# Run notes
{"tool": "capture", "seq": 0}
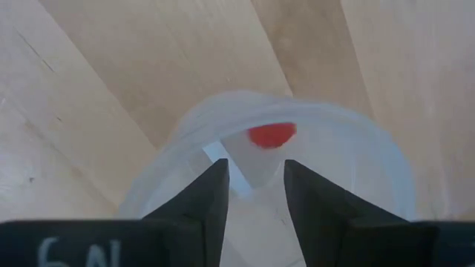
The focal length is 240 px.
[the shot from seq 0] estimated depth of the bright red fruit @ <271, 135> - 16 cm
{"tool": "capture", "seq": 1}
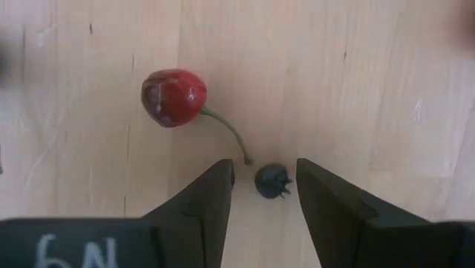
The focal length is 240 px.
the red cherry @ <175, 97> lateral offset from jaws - Left by 3 cm
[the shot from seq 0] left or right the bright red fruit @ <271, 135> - Right
